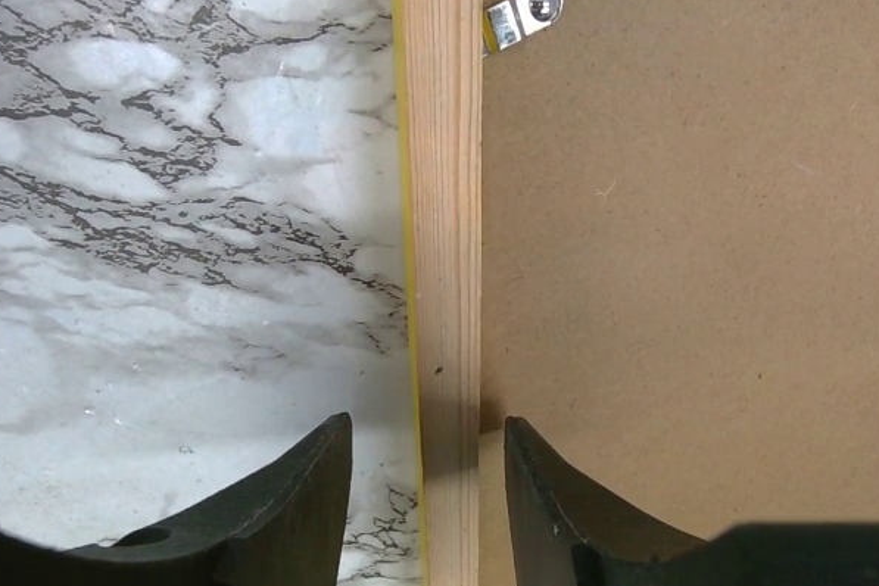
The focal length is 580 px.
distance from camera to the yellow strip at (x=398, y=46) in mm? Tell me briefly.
110 millimetres.
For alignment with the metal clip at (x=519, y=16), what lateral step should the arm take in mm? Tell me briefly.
Estimate: 20 millimetres to the right.
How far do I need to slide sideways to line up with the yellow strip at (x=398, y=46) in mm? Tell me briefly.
4 millimetres to the left, roughly.
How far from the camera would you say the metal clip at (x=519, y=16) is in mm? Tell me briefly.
114 millimetres.
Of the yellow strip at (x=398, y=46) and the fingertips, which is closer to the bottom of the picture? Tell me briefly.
The fingertips are closer to the bottom edge than the yellow strip at (x=398, y=46).
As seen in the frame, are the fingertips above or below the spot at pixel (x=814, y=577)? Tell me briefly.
In the frame, the fingertips are above the spot at pixel (x=814, y=577).
